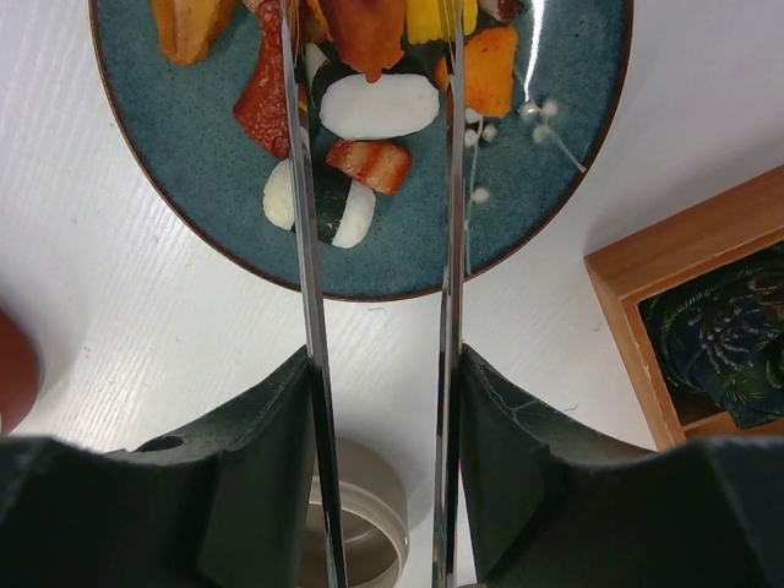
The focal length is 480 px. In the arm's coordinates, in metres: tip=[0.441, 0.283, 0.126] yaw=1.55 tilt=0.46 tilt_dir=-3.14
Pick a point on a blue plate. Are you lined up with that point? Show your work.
Blue plate: at (404, 257)
Where the gripper would land: (388, 252)
Error right in the image: about 0.008 m
Error up in the image: about -0.002 m
Image right, in the arm's axes = (cos(yaw), sin(yaw)) = (cos(1.55), sin(1.55)) = (0.021, 1.000)
Image up, in the arm's axes = (-sin(yaw), cos(yaw)) = (-1.000, 0.021)
Move = error right * image right + error up * image up = 0.008 * (0.021, 1.000) + (-0.002) * (-1.000, 0.021) = (0.002, 0.008) m
New position = tip + move = (0.441, 0.283) + (0.002, 0.008) = (0.443, 0.291) m
Distance to move = sqrt(0.002^2 + 0.008^2) = 0.008 m
Lined up (within 0.02 m)? 0.008 < 0.02, so yes
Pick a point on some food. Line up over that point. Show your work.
Food: at (377, 105)
Where the gripper would land: (388, 252)
Error right in the image: about -0.004 m
Error up in the image: about 0.068 m
Image right, in the arm's axes = (cos(yaw), sin(yaw)) = (cos(1.55), sin(1.55)) = (0.021, 1.000)
Image up, in the arm's axes = (-sin(yaw), cos(yaw)) = (-1.000, 0.021)
Move = error right * image right + error up * image up = -0.004 * (0.021, 1.000) + 0.068 * (-1.000, 0.021) = (-0.068, -0.003) m
New position = tip + move = (0.441, 0.283) + (-0.068, -0.003) = (0.373, 0.280) m
Distance to move = sqrt((-0.068)^2 + (-0.003)^2) = 0.068 m
Already lined up (within 0.02 m)? 0.068 >= 0.02, so no
